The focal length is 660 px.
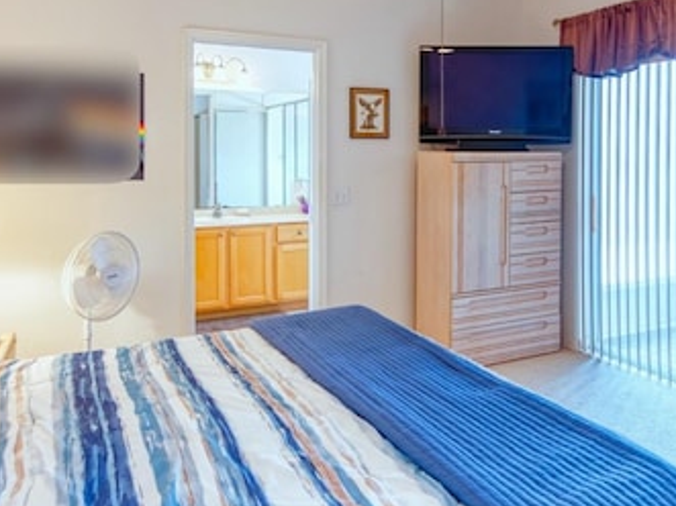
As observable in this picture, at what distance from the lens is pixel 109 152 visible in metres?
3.60

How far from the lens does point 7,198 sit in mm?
3467

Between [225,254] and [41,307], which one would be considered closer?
[41,307]

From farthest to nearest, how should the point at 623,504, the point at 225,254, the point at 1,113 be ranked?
the point at 225,254
the point at 1,113
the point at 623,504

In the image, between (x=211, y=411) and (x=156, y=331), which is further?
(x=156, y=331)

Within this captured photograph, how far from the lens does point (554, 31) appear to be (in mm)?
4187

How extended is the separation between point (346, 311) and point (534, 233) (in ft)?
5.90

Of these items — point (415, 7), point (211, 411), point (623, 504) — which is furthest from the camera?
point (415, 7)

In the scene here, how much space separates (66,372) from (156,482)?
0.94 meters

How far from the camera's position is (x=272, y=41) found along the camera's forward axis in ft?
12.6

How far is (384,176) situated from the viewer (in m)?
4.20

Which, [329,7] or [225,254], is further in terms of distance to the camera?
[225,254]

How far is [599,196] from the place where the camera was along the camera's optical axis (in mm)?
3950

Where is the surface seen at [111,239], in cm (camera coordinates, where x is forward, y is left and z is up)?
(311, 99, 6)

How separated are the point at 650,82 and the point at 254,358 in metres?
2.72

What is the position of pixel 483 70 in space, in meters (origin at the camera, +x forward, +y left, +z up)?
(4.02, -0.91, 1.15)

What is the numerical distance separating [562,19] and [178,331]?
119 inches

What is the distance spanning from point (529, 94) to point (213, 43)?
191cm

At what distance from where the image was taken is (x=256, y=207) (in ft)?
20.5

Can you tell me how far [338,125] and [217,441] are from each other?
2.73 m

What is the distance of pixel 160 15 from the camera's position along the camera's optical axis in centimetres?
362

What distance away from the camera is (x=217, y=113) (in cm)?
608

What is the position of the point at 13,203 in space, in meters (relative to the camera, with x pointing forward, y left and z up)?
(3.47, 1.57, 0.25)
